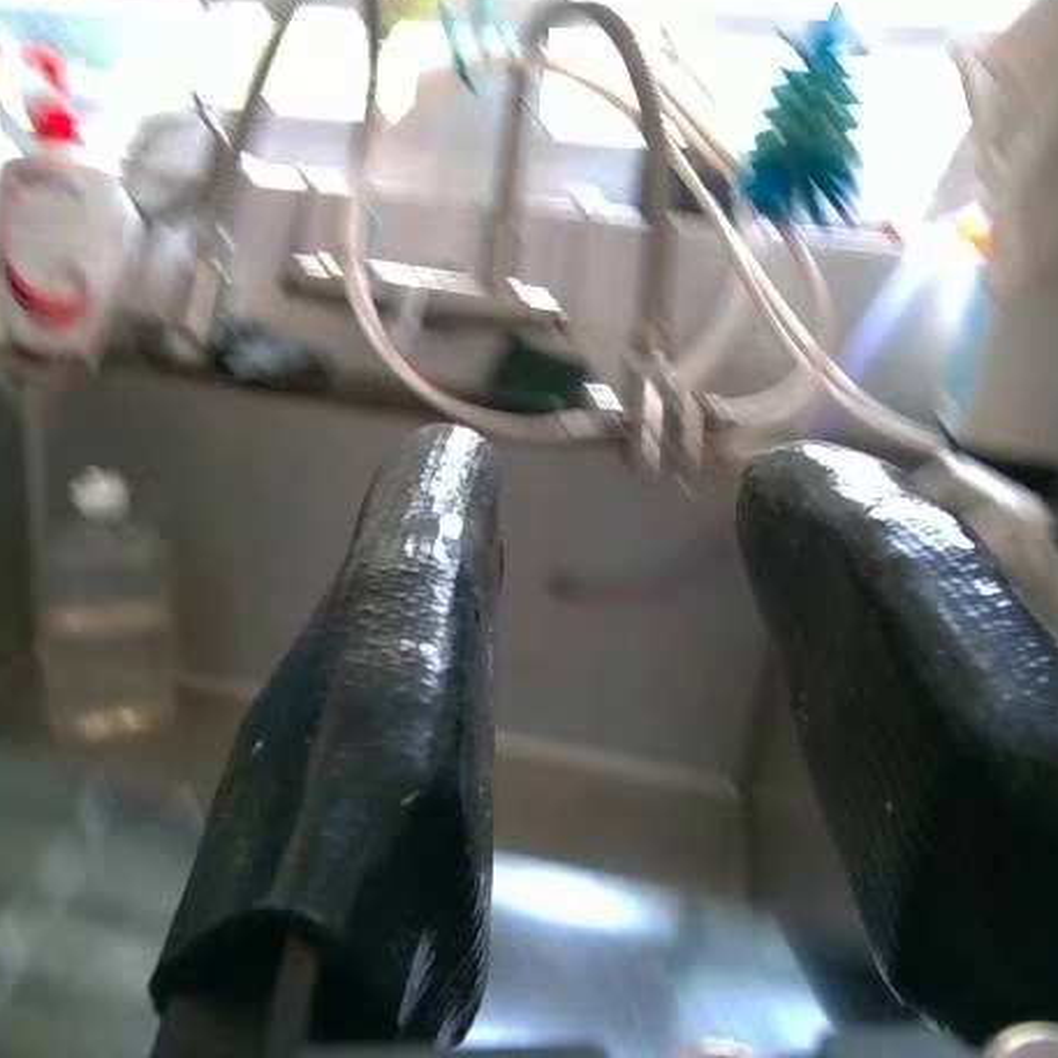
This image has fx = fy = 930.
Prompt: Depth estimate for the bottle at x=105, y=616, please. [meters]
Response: 0.577

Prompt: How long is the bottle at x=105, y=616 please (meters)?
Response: 0.175

